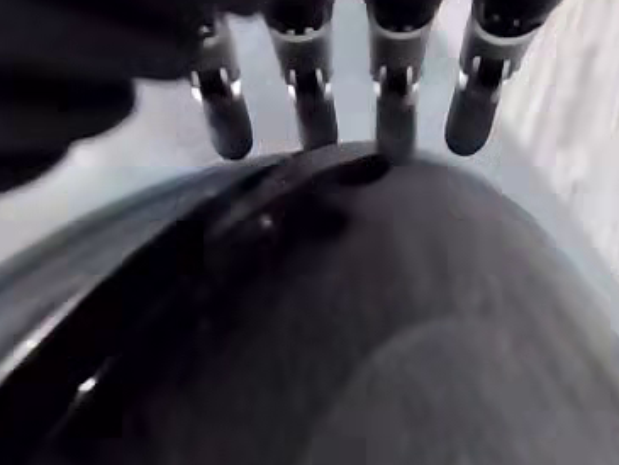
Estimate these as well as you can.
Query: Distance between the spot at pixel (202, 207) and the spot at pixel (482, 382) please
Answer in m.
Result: 0.103 m
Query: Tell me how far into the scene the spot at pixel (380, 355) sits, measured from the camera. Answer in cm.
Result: 14.8 cm
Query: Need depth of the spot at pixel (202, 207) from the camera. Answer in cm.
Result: 14.8 cm
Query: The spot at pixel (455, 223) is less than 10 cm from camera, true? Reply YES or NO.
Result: NO
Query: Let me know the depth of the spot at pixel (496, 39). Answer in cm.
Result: 12.0 cm
